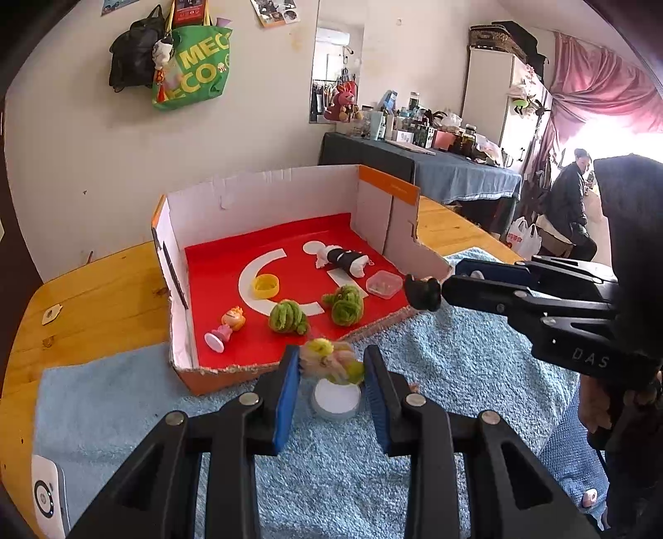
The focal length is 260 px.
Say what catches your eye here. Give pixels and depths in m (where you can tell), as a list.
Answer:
- open cardboard box [265,194]: 0.310 m
- small pink doll [226,327]: 0.217 m
- yellow ring [265,285]
- small clear container [383,285]
- blue towel [456,353]: 0.231 m
- black-and-white doll [341,258]: 0.307 m

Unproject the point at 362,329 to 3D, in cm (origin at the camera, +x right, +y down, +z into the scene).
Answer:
(2.5, 3.4, 20.1)

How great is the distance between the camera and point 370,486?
139 millimetres

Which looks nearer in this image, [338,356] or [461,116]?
[338,356]

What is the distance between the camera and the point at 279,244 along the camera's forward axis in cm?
35.2

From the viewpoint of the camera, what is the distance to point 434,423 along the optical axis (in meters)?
0.062

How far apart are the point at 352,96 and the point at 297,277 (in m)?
1.254

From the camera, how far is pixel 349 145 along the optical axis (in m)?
1.033

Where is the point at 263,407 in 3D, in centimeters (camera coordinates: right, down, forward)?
(-2.2, 4.0, 7.4)

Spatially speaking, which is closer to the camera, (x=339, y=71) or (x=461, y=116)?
(x=339, y=71)

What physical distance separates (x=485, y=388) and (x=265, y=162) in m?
1.286

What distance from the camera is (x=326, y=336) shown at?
0.763 feet

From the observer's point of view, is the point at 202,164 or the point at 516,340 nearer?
the point at 516,340

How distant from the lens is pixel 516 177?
118.4cm

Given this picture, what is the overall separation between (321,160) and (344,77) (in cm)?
50.4

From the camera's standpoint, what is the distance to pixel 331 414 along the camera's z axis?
0.176 meters

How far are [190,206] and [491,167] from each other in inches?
56.54

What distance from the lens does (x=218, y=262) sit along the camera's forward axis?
317 mm
